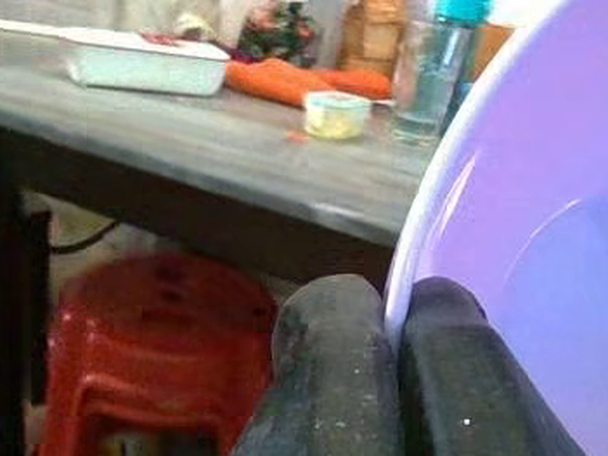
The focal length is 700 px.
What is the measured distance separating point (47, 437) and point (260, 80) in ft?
1.81

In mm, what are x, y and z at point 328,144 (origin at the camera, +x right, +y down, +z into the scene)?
(28, -95, 816)

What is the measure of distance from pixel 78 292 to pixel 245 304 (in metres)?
0.21

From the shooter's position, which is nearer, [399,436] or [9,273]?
[399,436]

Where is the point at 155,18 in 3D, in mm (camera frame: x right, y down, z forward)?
(-282, -395, 1353)

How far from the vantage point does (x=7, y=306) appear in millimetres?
909

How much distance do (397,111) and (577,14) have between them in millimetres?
832

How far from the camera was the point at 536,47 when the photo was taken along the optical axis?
8.3 cm

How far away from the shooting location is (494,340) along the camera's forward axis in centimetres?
7.5

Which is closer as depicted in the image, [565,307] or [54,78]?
[565,307]

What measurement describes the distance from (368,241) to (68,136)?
322 millimetres

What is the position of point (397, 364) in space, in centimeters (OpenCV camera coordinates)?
(1.0, 1.5, 7.7)

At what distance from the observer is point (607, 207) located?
125 mm

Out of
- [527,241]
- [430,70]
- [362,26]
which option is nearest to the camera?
[527,241]

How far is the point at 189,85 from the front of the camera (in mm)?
930

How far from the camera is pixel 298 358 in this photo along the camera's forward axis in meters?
0.07

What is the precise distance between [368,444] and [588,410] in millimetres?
83

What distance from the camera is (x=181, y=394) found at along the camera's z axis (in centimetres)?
84.1

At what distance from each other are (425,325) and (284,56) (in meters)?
1.09

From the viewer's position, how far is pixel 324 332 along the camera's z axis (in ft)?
0.25

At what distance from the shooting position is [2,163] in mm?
821

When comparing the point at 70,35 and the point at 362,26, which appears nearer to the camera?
the point at 70,35

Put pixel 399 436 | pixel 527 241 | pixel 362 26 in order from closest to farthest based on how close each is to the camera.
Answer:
pixel 399 436 → pixel 527 241 → pixel 362 26
